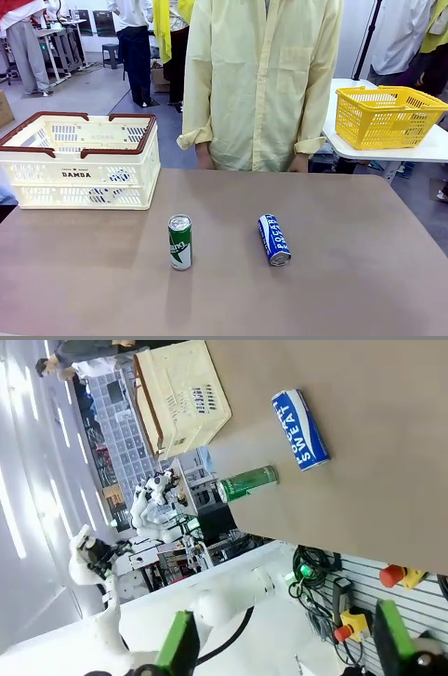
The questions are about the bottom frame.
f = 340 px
Input: What's the grasp width for the blue can at (300,428), in m? Round it.
Output: The width of the blue can at (300,428) is 0.05 metres.
Input: So how long's the blue can at (300,428), in m? Round it.
Output: A ruler laid along the blue can at (300,428) would read about 0.13 metres.
Input: Which object has the greater depth, the blue can at (300,428) or the green can at (246,482)?
Output: Comparing the blue can at (300,428) with the green can at (246,482), the object at greater depth is the green can.
